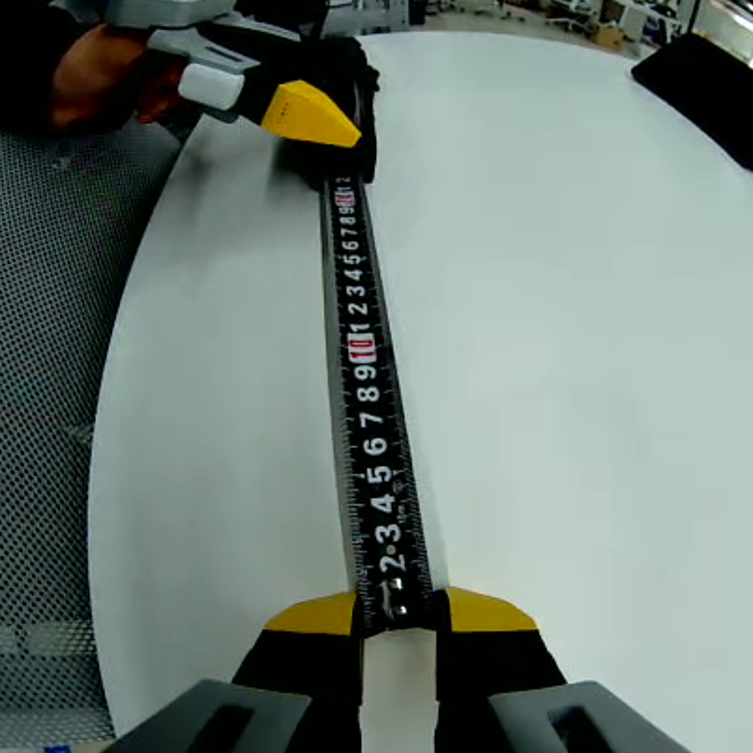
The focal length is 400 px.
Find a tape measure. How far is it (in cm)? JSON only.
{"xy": [379, 489], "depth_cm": 12.0}
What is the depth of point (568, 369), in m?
0.16
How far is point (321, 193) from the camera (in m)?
0.21
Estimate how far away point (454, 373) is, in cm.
16.3
